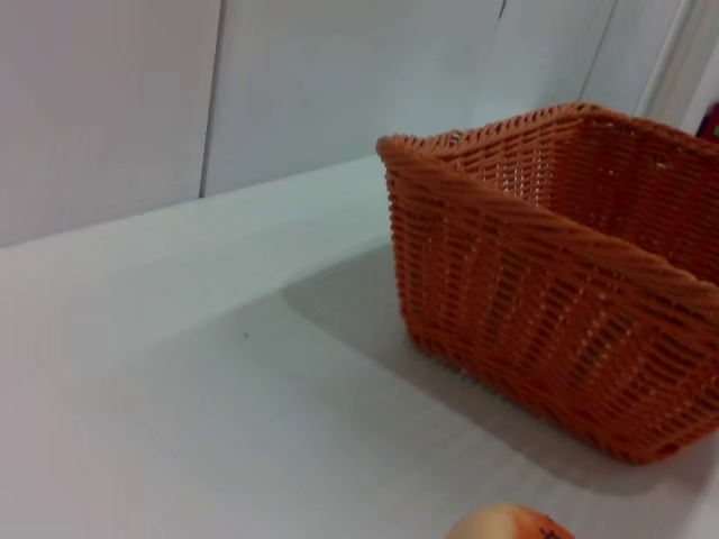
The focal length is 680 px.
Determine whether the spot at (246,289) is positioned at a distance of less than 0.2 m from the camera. No.
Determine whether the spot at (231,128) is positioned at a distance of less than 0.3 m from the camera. No.
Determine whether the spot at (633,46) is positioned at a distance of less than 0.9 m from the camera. No.
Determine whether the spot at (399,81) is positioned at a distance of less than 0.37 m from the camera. No.
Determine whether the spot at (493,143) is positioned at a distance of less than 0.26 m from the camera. No.
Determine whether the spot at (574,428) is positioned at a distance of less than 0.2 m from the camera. No.
